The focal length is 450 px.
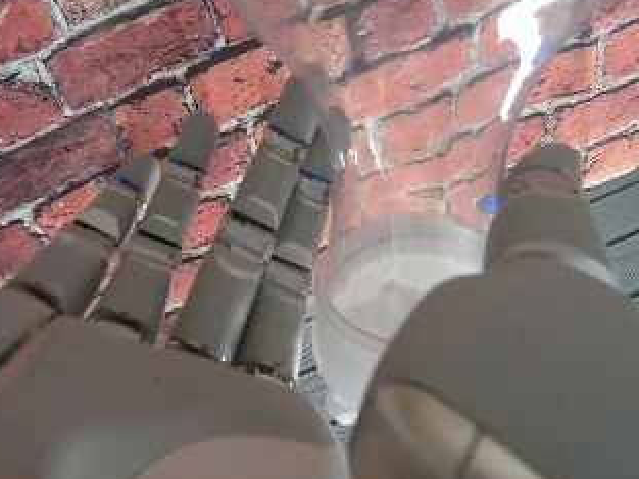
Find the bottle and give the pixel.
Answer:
[452,80]

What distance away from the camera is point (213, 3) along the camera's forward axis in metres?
0.458

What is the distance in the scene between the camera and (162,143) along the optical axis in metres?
0.510

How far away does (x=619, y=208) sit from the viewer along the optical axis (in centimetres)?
172.3

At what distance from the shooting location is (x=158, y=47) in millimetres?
464

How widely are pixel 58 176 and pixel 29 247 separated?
98 mm

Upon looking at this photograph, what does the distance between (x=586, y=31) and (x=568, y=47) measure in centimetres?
2.4

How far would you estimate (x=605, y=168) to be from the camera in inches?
27.66

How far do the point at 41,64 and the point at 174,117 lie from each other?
143mm

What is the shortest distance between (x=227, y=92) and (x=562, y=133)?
452 mm

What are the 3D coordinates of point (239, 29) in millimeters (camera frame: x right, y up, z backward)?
(-88, 208, -477)

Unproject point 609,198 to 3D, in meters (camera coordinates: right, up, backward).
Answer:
(0.991, 0.133, -1.757)

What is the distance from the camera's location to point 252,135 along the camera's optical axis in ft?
1.730

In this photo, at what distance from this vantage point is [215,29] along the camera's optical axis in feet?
1.540

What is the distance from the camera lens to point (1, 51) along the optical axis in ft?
1.345
